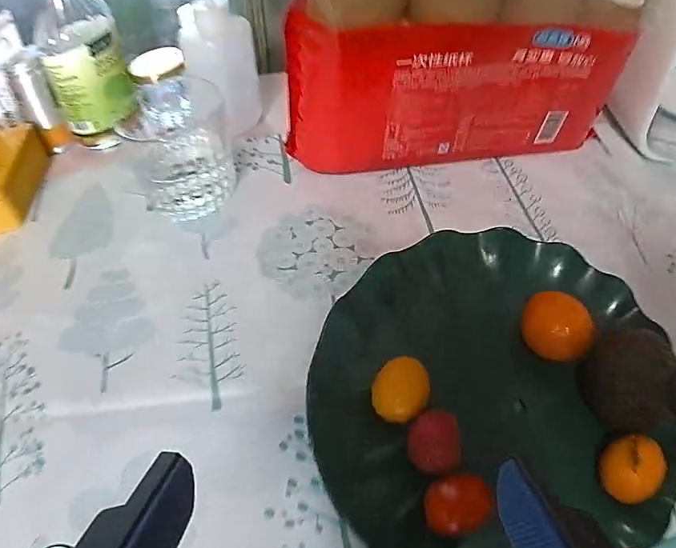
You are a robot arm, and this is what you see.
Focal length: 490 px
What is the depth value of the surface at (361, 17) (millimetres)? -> about 269 mm
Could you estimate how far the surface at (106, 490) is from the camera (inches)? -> about 9.8 in
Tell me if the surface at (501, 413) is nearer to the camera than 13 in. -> yes
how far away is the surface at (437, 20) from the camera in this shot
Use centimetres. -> about 28.5 cm
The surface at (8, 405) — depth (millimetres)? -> about 279 mm
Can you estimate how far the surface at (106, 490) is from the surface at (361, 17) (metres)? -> about 0.320 m
